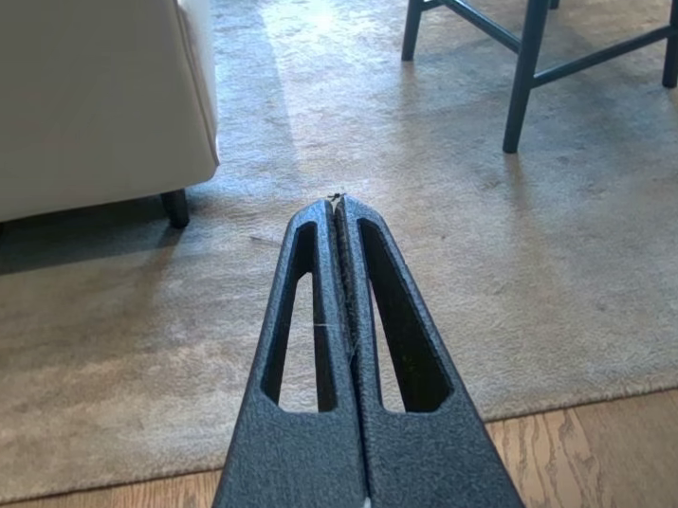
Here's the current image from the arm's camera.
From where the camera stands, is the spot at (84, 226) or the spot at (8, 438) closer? the spot at (8, 438)
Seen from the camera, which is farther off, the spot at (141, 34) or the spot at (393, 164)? the spot at (393, 164)
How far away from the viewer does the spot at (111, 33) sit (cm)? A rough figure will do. ~72 centimetres
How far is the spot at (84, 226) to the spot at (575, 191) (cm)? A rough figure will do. ~87 centimetres
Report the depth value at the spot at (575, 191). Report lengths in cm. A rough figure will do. ~108 centimetres
